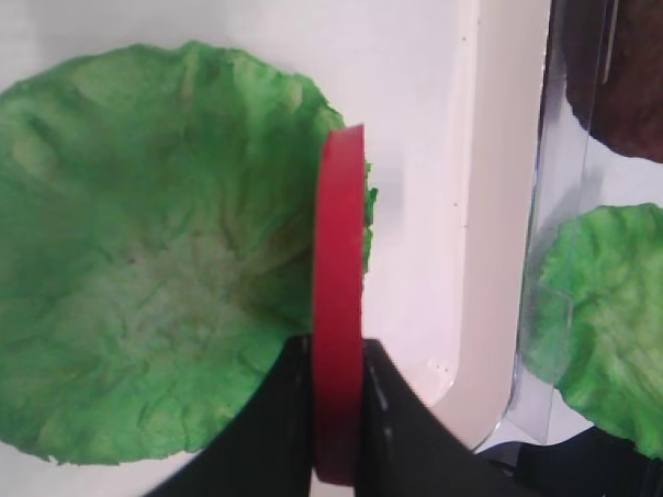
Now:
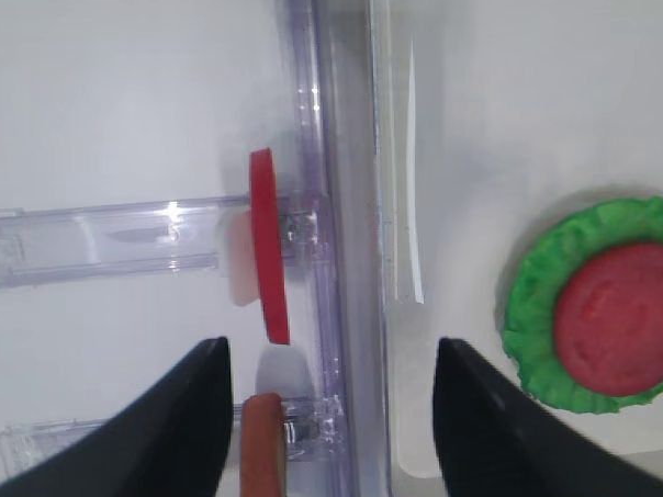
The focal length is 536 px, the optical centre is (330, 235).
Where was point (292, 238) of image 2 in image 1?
out of view
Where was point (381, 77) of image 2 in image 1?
out of view
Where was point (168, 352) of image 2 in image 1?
out of view
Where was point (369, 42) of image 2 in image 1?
out of view
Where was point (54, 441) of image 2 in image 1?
out of view
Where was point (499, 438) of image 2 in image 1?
on the gripper
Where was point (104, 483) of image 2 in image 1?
on the gripper
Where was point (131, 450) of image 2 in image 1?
on the gripper
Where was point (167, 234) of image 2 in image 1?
out of view
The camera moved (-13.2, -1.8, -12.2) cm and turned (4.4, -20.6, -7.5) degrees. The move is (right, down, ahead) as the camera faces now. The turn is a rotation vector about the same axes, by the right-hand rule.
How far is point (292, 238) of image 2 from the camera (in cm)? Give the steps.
In image 1: out of view, so can't triangulate
Depth by eye ≈ 26.7 cm
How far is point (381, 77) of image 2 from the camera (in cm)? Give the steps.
In image 1: out of view, so can't triangulate
Depth by eye ≈ 24.8 cm
